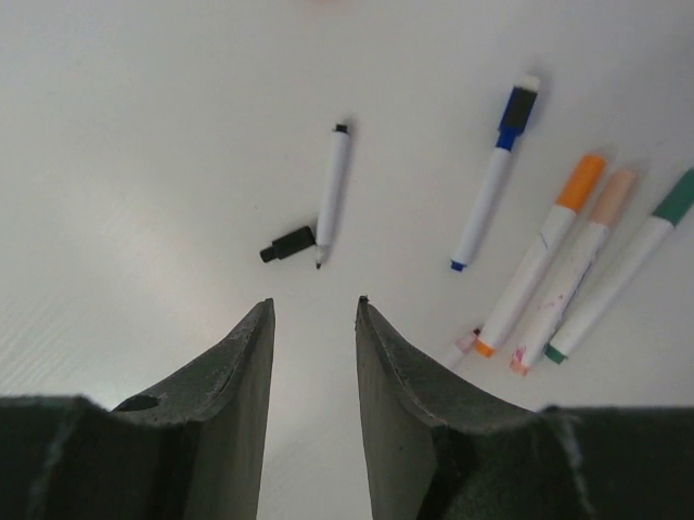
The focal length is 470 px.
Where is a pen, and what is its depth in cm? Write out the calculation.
Position in the image: (515, 118)
Opposite edges: (460, 271), (530, 75)
Apparent span = √((530 − 460)² + (271 − 75)²) = 208 px
Physical span ≈ 11.3 cm
Depth = focal length × physical span ÷ apparent span = 470 × 11.3 ÷ 208 = 25.5 cm
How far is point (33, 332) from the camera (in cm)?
33.9
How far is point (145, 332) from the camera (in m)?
0.32
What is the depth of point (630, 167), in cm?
24.7
